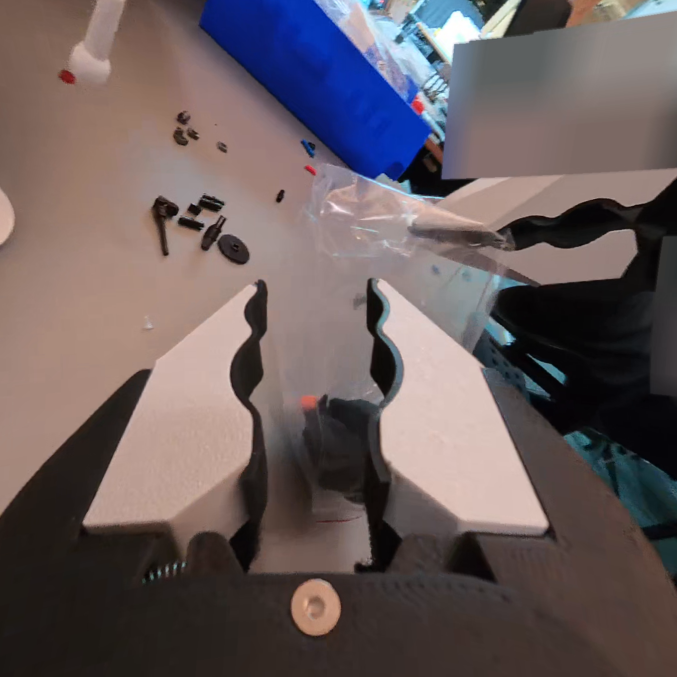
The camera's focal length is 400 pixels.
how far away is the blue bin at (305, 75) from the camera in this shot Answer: approximately 44.6 centimetres
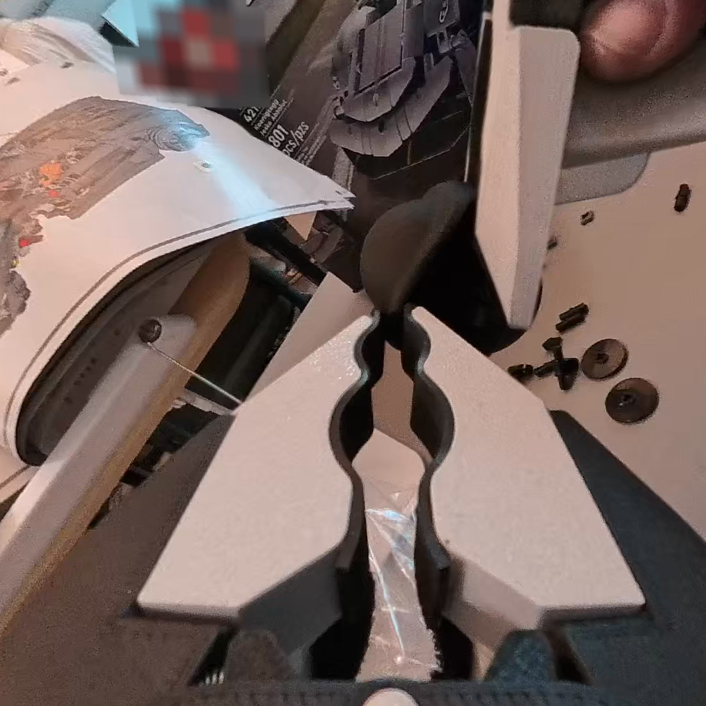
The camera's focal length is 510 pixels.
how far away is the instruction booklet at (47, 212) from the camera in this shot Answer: approximately 24.9 centimetres
